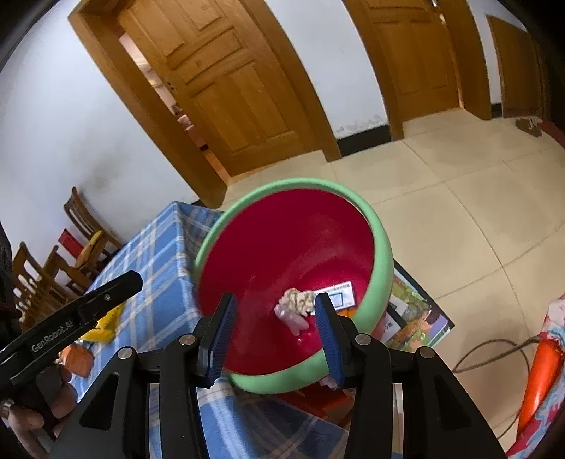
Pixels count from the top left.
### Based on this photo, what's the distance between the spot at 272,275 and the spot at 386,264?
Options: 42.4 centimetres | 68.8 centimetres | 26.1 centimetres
26.1 centimetres

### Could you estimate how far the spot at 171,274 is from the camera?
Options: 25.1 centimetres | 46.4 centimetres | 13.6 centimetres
25.1 centimetres

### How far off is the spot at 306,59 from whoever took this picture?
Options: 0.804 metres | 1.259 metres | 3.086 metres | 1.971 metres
0.804 metres

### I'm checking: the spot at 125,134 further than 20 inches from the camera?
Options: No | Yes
Yes

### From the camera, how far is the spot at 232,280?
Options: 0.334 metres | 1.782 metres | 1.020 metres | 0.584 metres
0.334 metres

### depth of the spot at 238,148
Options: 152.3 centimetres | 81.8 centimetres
152.3 centimetres

